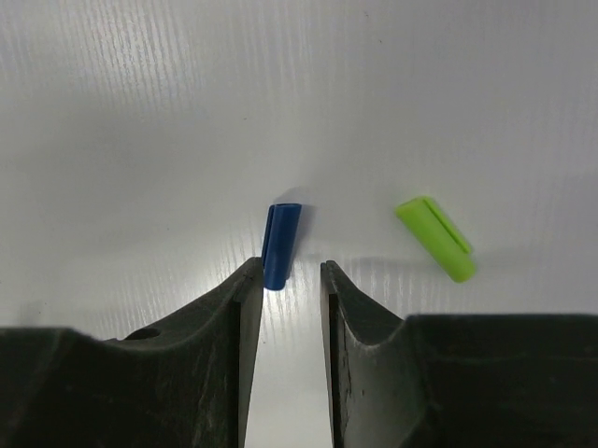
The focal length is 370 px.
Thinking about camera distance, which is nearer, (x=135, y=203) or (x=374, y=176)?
(x=374, y=176)

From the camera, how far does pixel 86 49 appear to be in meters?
0.162

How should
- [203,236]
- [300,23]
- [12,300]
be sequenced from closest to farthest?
1. [300,23]
2. [203,236]
3. [12,300]

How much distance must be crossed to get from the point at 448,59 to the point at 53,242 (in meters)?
0.209

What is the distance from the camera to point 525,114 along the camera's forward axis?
140mm

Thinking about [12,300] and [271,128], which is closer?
[271,128]

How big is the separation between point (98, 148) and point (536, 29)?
19.1 centimetres

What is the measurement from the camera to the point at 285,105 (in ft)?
0.506

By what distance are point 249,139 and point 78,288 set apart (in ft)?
0.421

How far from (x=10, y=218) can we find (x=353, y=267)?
0.182 metres

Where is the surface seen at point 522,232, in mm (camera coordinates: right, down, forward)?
(90, 5, 152)

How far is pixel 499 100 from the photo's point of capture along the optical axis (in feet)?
0.461

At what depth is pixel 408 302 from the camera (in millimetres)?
169

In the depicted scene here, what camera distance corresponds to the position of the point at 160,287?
189mm

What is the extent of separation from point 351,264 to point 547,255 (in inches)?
3.23

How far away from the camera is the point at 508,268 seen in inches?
6.18

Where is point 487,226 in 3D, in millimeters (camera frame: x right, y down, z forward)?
(76, 2, 154)

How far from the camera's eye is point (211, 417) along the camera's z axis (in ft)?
0.243

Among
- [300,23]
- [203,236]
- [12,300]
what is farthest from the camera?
[12,300]

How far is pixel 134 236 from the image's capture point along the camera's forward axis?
0.602 ft

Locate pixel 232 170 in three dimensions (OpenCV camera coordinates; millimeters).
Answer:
(-33, -23, 166)

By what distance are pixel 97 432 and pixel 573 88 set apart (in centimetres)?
17.1

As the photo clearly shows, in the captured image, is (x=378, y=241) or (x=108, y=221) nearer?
(x=378, y=241)
